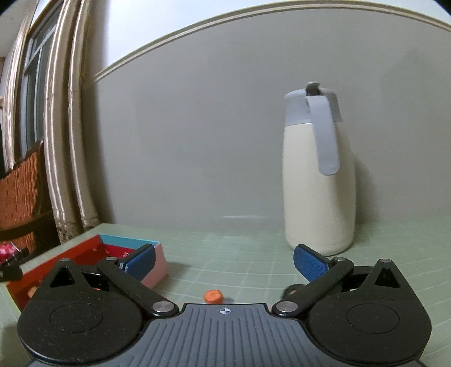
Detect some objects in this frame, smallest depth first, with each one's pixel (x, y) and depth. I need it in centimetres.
- white thermos jug: [319, 185]; 27.8 cm
- red cardboard box: [92, 250]; 34.4 cm
- beige curtain: [74, 210]; 60.2 cm

